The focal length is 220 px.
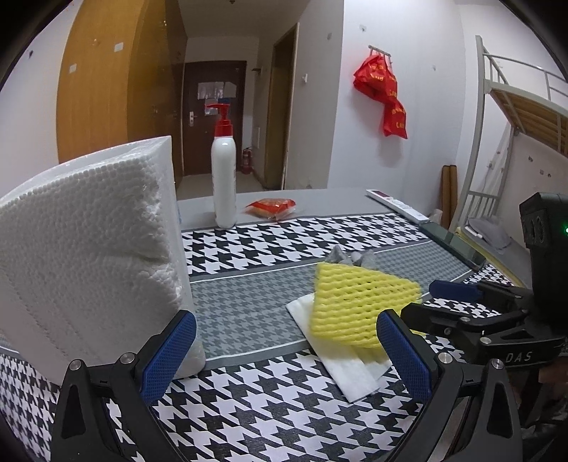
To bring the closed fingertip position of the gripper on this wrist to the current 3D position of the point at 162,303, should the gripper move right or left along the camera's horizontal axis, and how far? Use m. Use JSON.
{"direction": "left", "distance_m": 0.064}

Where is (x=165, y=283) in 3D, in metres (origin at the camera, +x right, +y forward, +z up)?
(-0.059, 0.094, -0.018)

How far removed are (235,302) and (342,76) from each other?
142.8cm

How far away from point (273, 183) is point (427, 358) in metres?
2.931

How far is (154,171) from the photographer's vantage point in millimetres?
73

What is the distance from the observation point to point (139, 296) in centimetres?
8.9

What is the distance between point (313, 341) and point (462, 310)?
0.710 feet

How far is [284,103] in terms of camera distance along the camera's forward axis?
227.2 centimetres

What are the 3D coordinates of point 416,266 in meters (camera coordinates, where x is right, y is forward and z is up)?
(0.202, 0.295, -0.029)

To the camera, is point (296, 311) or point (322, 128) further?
point (322, 128)

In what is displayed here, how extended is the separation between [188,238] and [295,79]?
1.974m

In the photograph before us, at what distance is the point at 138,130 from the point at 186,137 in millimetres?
2328

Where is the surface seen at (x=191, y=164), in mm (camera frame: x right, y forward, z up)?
(-1618, 3326, 1434)

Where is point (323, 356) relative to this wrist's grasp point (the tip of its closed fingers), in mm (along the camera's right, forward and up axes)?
(32, 37, -58)

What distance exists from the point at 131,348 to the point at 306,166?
1.737 metres

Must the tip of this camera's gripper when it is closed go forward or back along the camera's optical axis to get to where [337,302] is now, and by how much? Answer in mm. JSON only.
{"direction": "forward", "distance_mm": 38}

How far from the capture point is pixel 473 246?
3.370 ft

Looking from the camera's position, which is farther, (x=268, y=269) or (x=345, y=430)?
(x=268, y=269)

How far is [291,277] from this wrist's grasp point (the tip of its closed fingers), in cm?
13.1

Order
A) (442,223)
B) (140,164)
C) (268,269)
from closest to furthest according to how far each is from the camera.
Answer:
(140,164), (268,269), (442,223)

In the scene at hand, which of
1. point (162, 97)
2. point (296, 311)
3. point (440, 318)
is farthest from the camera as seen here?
point (162, 97)

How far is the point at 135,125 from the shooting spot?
1.011 meters

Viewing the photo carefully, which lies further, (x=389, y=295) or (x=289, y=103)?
(x=289, y=103)

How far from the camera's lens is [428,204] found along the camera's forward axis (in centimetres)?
186.5

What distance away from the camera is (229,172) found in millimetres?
304

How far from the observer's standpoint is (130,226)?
0.239ft

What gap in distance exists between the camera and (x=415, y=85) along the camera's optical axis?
3.725 feet
